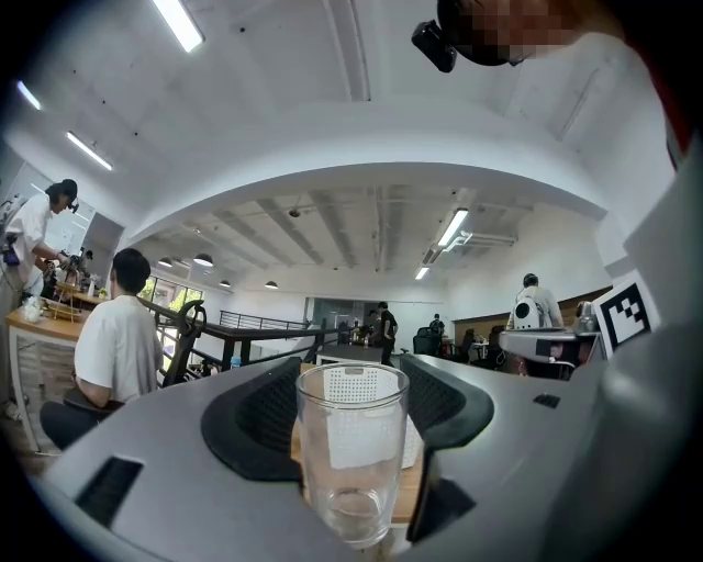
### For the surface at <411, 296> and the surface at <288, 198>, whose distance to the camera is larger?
The surface at <411, 296>

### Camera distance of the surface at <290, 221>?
Around 443 centimeters

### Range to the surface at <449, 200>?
Around 280 centimeters

